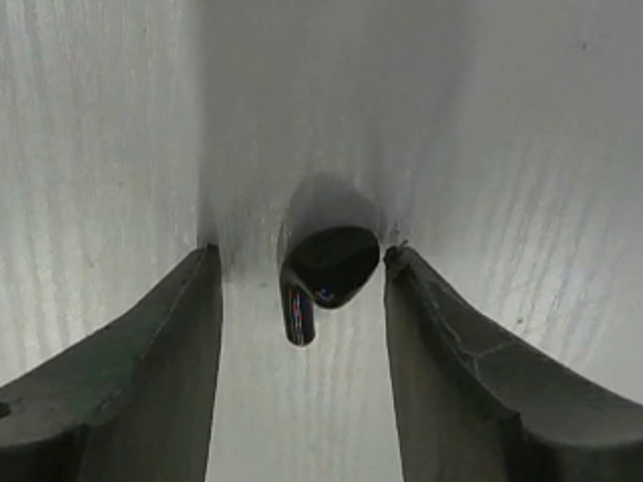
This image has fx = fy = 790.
1. Distance from the point at (x=627, y=67) to the point at (x=113, y=147)?
[A] 9 centimetres
[B] 13 centimetres
[C] 5 centimetres
[D] 21 centimetres
A
2. Please give distance of the point at (x=312, y=280) from the point at (x=149, y=73).
[A] 7 centimetres
[B] 10 centimetres
[C] 5 centimetres
C
3. Estimate how far from the lens the point at (x=312, y=280) is.
[A] 14 centimetres
[B] 8 centimetres
[C] 4 centimetres
A
4. how far the point at (x=483, y=31) from the point at (x=316, y=248)
[A] 5 centimetres
[B] 1 centimetre
[C] 3 centimetres
[D] 2 centimetres
A
5. Pick the nearer of the point at (x=483, y=31) and the point at (x=402, y=231).
[A] the point at (x=483, y=31)
[B] the point at (x=402, y=231)
A
